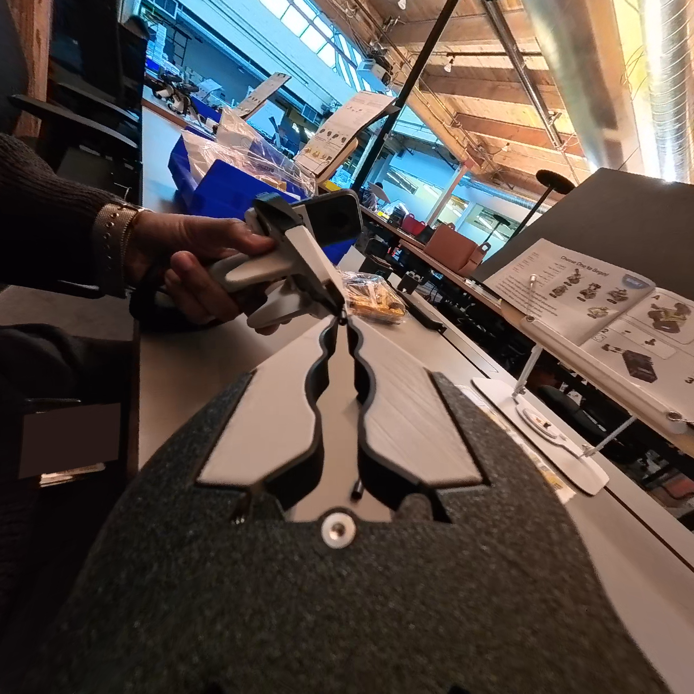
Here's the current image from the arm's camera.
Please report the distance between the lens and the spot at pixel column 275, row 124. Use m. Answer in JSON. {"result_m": 4.778}
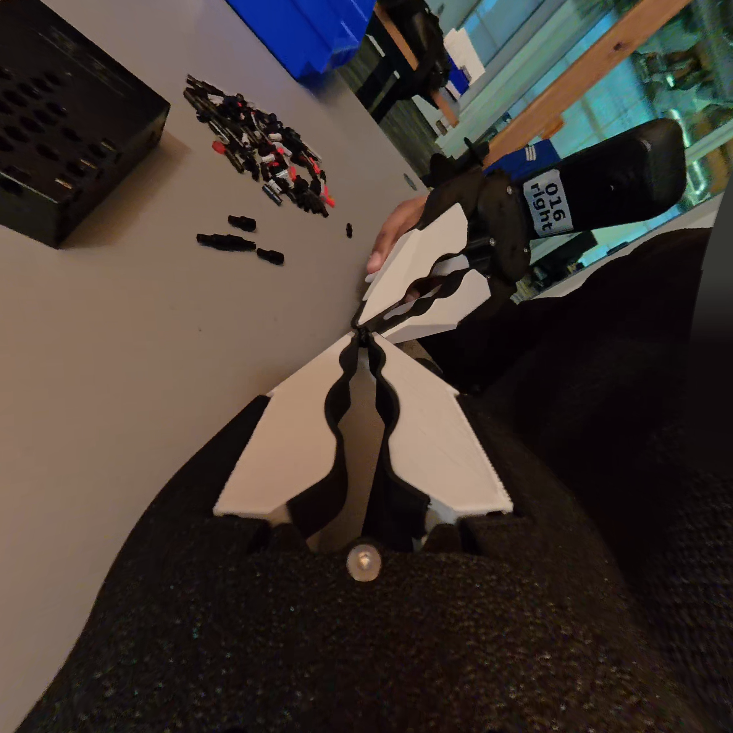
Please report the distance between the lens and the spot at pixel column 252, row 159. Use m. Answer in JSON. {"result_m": 0.225}
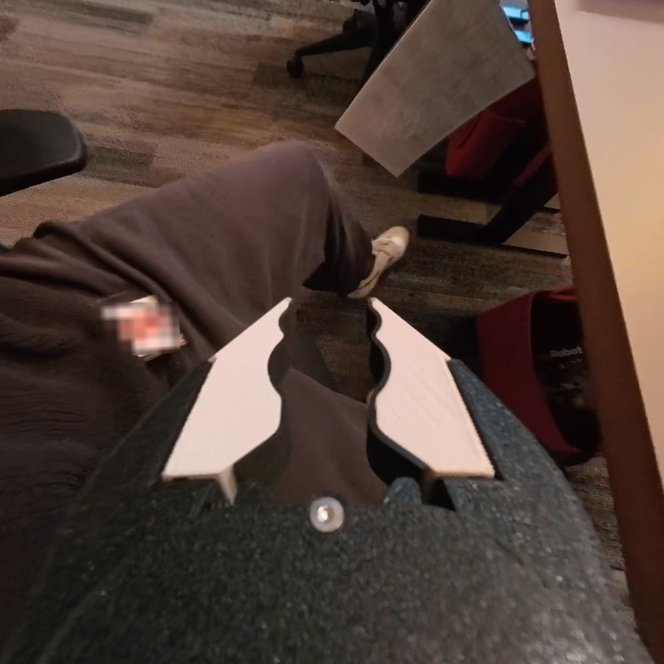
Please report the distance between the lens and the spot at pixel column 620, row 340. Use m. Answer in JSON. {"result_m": 0.197}
